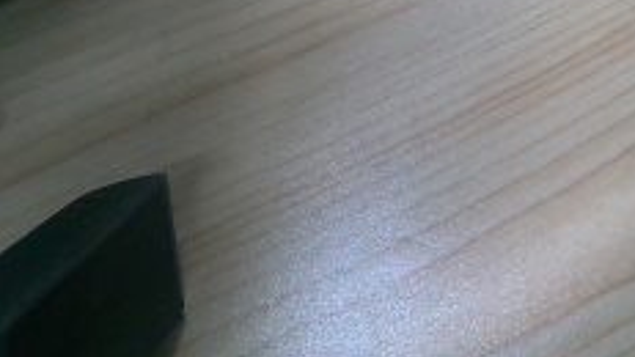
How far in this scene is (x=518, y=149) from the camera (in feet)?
0.35

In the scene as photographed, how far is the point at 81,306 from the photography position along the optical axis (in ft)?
0.23

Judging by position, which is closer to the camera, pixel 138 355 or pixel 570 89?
pixel 138 355

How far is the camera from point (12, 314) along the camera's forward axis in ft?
0.20

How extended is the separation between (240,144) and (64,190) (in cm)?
3.1

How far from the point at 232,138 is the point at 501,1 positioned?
0.06m

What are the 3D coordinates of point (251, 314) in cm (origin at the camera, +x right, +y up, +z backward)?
(-1.0, -2.2, -10.1)

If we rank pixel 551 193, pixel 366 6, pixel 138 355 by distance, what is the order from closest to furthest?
pixel 138 355 → pixel 551 193 → pixel 366 6

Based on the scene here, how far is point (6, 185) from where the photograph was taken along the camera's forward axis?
0.11 meters

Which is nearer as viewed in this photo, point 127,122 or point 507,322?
point 507,322

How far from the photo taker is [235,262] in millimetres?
105

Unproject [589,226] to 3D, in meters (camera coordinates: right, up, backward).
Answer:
(0.048, -0.008, -0.099)

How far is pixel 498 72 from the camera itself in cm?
11.3

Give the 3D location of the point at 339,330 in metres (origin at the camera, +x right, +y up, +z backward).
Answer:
(0.004, -0.025, -0.098)

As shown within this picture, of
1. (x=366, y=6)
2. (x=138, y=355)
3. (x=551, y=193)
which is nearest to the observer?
(x=138, y=355)

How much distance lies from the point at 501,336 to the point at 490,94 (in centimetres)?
4.6

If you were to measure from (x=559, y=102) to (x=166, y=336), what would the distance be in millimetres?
80

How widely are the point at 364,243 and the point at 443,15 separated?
0.05 meters

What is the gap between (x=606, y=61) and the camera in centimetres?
11.1

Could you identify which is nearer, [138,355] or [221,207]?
[138,355]

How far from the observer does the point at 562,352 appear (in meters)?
0.09

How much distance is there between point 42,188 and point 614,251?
10.1cm

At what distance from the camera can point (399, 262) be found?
0.10 metres
